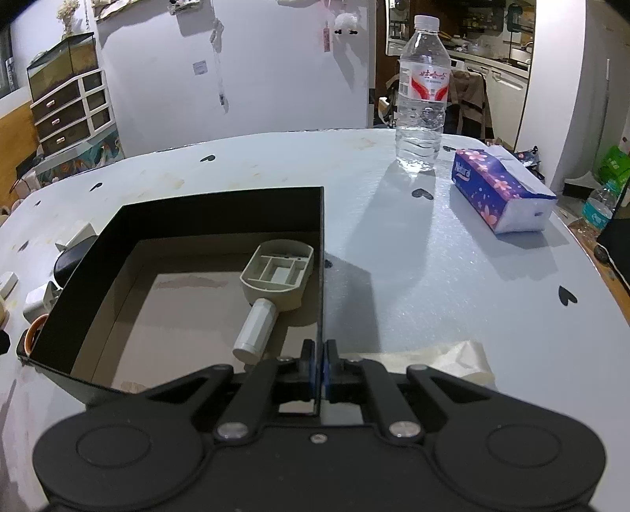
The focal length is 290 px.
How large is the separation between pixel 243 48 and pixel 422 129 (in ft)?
3.060

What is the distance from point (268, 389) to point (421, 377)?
44 millimetres

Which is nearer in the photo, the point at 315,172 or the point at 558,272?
the point at 558,272

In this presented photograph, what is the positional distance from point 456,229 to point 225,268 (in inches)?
9.40

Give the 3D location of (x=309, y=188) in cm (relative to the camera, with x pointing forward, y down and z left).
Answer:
(22.1, -6.5, 1.0)

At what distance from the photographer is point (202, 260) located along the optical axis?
264mm

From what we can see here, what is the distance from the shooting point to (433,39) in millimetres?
258

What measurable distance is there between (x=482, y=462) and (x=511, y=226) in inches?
11.82

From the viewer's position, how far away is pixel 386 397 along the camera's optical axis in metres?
0.067

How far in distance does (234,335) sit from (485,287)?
21.3 centimetres

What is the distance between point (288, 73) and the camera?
0.933 meters

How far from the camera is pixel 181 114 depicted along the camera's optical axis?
1000 mm

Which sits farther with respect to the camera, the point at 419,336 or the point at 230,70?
the point at 230,70

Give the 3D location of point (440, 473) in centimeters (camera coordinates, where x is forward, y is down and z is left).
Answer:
(4.1, 3.6, -2.1)

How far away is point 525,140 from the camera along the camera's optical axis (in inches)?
52.01

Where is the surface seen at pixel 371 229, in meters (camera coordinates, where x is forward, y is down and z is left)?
(0.292, -0.044, -0.050)

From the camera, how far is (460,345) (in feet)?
0.597

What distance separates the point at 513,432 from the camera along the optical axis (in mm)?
47

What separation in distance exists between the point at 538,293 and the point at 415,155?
245 mm

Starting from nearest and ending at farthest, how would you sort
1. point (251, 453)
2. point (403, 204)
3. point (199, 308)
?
point (251, 453) < point (199, 308) < point (403, 204)

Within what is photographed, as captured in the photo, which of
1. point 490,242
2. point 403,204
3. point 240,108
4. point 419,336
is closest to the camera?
point 419,336

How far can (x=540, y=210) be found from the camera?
0.839ft

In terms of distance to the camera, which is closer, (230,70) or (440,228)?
(440,228)
